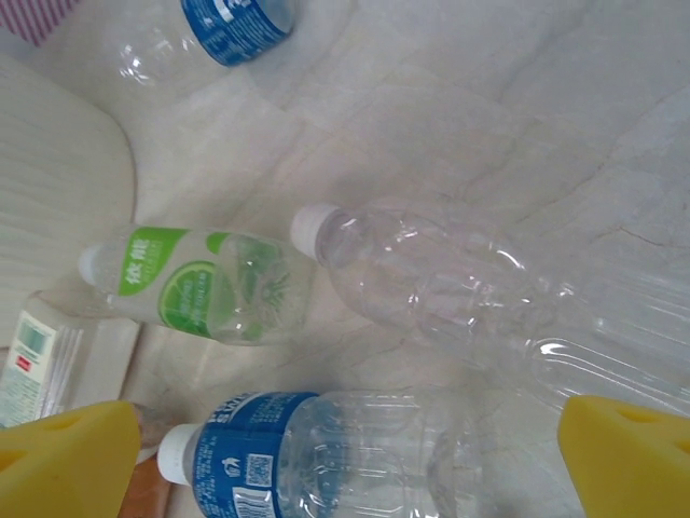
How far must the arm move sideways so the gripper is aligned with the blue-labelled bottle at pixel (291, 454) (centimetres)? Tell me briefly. It comes to 2.2 centimeters left.
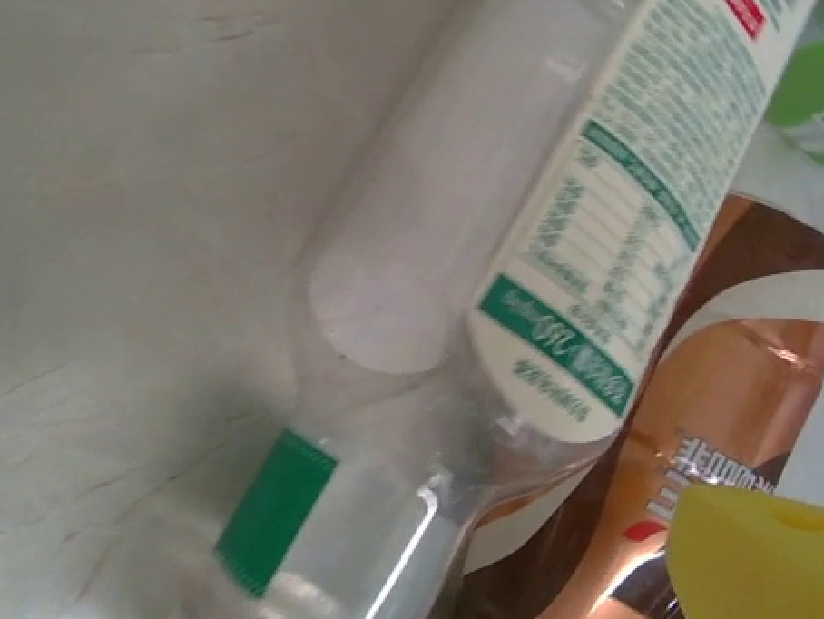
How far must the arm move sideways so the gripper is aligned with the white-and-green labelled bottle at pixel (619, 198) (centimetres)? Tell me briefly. It comes to 5.0 centimeters right.
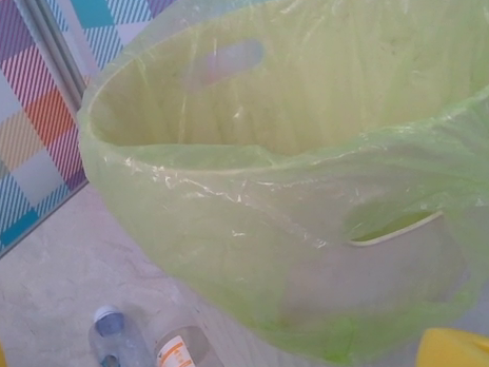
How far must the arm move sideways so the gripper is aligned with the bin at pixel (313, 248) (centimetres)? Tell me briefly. It comes to 4.6 centimeters right.
